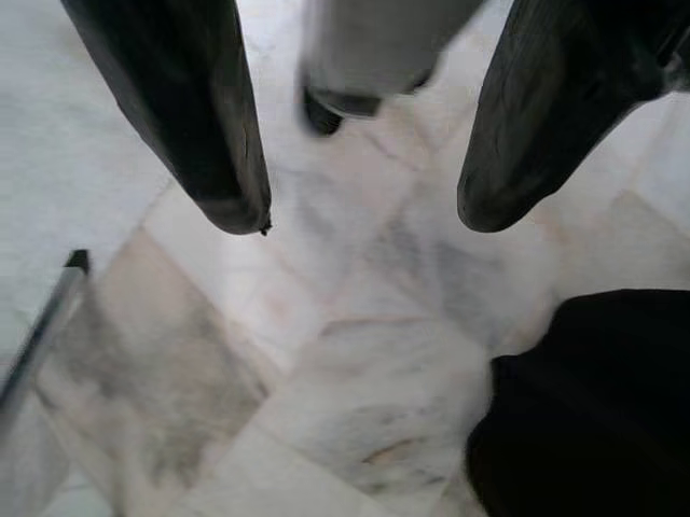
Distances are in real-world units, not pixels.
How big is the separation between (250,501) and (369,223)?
1.559ft

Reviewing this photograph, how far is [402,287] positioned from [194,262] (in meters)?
0.306

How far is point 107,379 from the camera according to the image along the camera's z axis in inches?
24.96

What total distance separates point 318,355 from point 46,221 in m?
0.430

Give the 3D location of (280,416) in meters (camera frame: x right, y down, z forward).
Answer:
(-0.099, 0.235, 0.662)

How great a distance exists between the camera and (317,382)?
2.163 feet

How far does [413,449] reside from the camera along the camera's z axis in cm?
68.7

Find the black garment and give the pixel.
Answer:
(594, 409)

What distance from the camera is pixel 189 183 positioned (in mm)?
73

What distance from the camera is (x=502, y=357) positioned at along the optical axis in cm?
67.4

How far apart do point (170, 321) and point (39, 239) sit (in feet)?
0.698

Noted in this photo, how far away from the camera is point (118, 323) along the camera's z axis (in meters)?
0.625

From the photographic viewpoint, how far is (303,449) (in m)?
0.673

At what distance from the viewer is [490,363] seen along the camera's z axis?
67.5cm

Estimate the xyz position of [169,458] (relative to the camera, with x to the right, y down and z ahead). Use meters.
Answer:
(-0.269, 0.300, 0.659)
